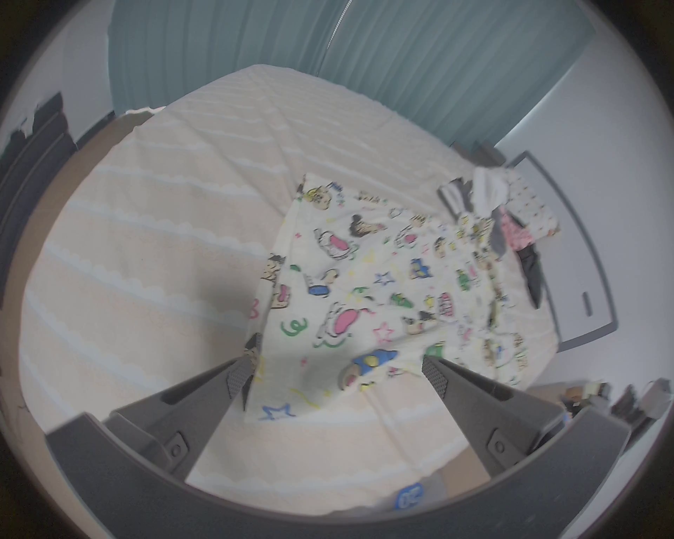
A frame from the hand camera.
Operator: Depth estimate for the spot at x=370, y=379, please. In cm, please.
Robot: About 15.4 cm
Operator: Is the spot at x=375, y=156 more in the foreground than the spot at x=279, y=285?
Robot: No
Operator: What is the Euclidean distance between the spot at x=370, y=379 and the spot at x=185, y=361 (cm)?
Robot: About 17.0 cm
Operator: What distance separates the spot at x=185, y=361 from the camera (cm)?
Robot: About 12.0 cm
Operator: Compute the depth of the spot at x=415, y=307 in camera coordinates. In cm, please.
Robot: About 23.2 cm
